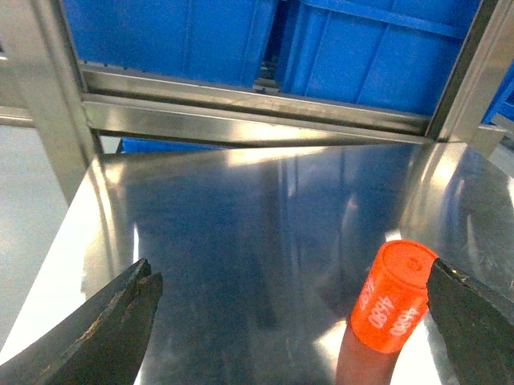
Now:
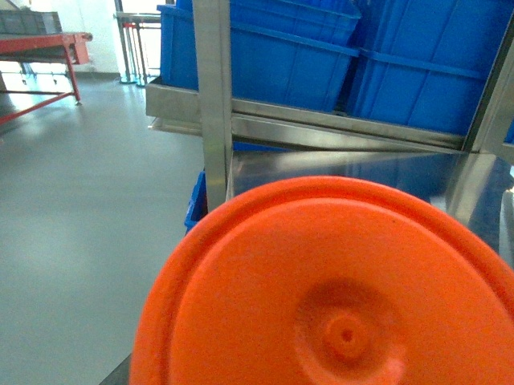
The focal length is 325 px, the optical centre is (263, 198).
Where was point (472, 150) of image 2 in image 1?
[439, 138]
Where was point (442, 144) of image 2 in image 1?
[401, 129]
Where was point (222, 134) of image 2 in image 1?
[71, 129]
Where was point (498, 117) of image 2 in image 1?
[476, 94]
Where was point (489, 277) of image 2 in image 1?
on the gripper
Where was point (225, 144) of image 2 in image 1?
[81, 145]
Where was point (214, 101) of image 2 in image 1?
[39, 76]
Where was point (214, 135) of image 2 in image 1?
[57, 132]
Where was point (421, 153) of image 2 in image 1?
[374, 145]
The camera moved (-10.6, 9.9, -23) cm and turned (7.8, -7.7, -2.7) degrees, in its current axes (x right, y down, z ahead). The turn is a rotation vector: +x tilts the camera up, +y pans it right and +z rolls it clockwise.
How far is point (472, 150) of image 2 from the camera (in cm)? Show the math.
Match in image 1: (439, 138)
Lens distortion: small
With the camera's turn undone = (439, 138) rotated by (-7.8, 7.7, 2.7) degrees = (499, 190)
Parallax in y = 190 - 150 = 40 px
Pixels from centre = 190 - 198 = -8 px
Depth = (focal length * move down - pixels from centre * move ahead) / parallax = (325 * 9.9 - (-8) * (-23)) / 40 = (3217.5 - 184) / 40 = 3033.5 / 40 = 75.8 cm
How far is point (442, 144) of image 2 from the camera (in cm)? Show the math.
Match in image 1: (401, 129)
Lens distortion: small
With the camera's turn undone = (401, 129) rotated by (-7.8, 7.7, 2.7) degrees = (455, 179)
Parallax in y = 179 - 144 = 35 px
Pixels from centre = 179 - 198 = -19 px
Depth = (focal length * move down - pixels from centre * move ahead) / parallax = (325 * 9.9 - (-19) * (-23)) / 35 = (3217.5 - 437) / 35 = 2780.5 / 35 = 79.4 cm
